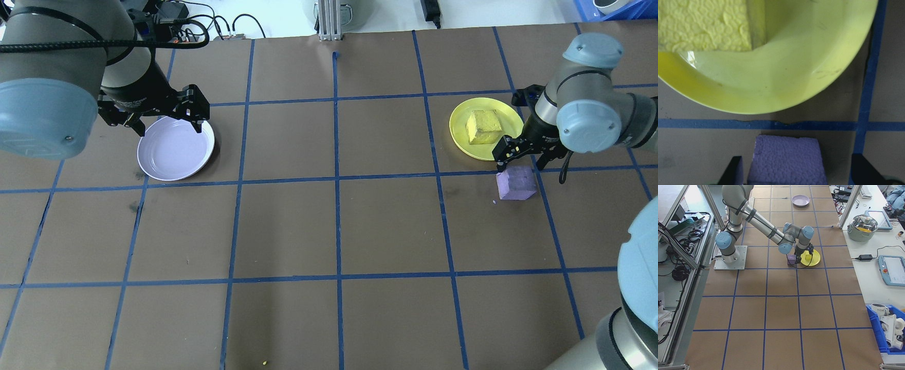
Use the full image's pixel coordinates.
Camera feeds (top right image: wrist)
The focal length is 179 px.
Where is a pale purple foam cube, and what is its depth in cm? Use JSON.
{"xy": [787, 160], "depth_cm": 14.3}
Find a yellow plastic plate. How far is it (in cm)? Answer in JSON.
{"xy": [785, 77], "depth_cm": 15.1}
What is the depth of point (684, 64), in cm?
15.0
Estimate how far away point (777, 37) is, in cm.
14.3
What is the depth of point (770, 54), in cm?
14.7
